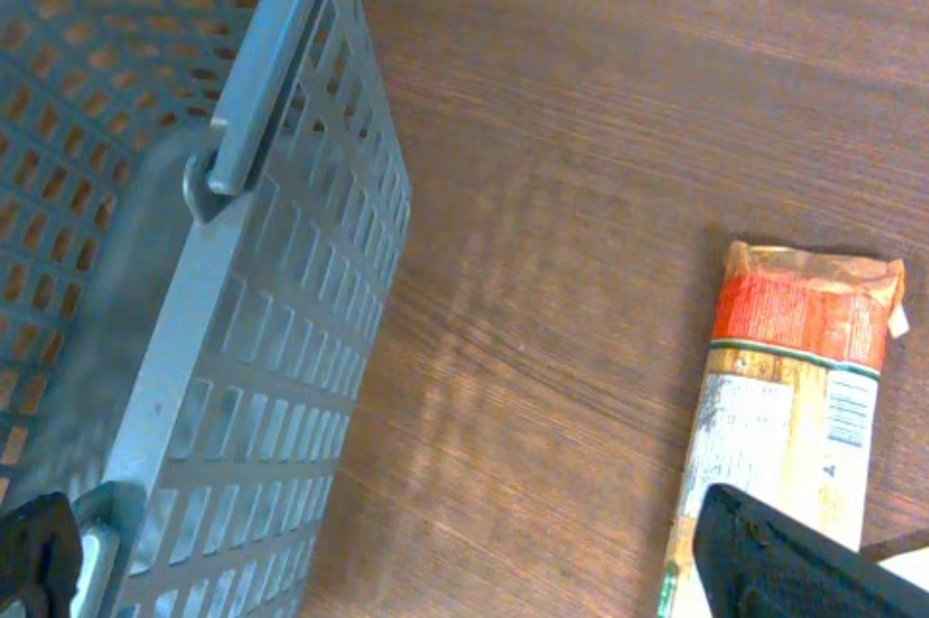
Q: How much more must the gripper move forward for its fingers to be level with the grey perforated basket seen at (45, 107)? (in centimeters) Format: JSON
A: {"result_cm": 34.7}
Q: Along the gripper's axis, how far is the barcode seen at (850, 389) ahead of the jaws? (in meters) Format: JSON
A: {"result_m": 0.205}
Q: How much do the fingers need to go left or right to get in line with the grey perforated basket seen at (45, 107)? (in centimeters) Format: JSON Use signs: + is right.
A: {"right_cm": -22.5}
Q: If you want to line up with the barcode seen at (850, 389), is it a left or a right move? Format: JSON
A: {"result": "right"}
